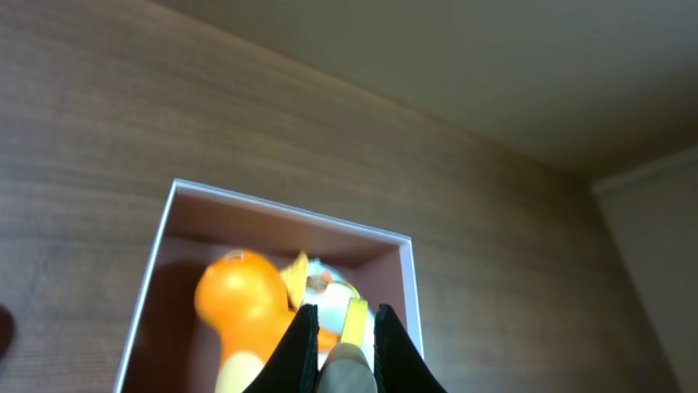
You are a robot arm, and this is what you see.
Q: whats the distance to the orange toy duck @ (x=241, y=298) from the gripper fingers
A: Distance is 6.7 inches.
